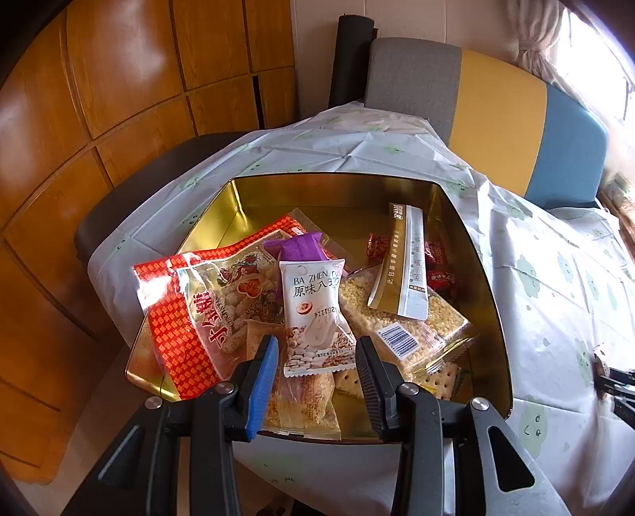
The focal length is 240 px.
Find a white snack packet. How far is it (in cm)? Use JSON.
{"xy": [320, 341], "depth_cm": 14.6}
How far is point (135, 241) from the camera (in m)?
0.315
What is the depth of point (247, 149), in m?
0.488
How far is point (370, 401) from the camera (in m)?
0.081
